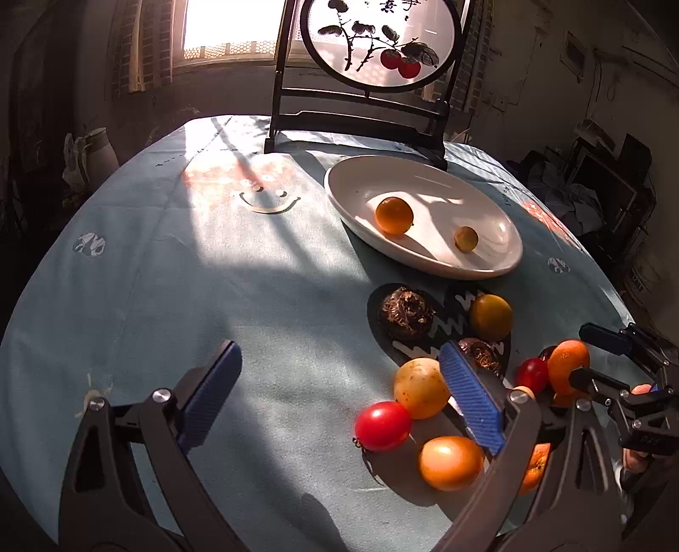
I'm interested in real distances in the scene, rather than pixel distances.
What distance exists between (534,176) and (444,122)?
858 millimetres

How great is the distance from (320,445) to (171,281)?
6.60 inches

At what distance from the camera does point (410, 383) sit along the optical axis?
136 millimetres

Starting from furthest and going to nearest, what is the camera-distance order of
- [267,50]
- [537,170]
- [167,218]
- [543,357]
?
[537,170] → [267,50] → [167,218] → [543,357]

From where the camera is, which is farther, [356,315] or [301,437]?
[356,315]

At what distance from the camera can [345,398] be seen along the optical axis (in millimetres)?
150

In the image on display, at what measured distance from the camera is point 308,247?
24.4cm

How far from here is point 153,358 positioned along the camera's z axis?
13.8 cm

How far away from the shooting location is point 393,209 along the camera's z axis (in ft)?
0.82

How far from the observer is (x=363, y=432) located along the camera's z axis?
0.395 ft

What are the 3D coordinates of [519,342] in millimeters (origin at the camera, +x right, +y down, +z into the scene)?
(173, 70, 202)

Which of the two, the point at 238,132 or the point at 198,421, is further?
the point at 238,132

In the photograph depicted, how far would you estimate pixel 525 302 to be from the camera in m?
0.24

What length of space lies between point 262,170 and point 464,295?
303 mm

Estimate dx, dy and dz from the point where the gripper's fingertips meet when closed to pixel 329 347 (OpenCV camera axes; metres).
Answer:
(-0.006, 0.019, 0.045)

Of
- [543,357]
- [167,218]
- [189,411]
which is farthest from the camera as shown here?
[167,218]

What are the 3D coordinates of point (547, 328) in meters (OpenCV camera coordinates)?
(0.231, 0.065, 0.216)

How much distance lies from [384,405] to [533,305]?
22.9 centimetres

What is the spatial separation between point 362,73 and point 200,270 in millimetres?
456

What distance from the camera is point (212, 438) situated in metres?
0.11

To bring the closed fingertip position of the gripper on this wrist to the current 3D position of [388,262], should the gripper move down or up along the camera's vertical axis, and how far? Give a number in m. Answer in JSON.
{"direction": "up", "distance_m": 0.041}

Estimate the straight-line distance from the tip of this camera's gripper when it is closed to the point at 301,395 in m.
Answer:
0.05

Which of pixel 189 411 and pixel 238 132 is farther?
pixel 238 132

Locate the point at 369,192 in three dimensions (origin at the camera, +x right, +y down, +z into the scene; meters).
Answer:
(0.040, -0.103, 0.335)

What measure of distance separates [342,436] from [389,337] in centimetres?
8.4

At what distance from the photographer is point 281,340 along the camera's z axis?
17.2 cm

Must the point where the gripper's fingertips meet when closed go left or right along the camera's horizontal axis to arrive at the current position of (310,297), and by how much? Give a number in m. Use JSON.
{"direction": "left", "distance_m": 0.023}
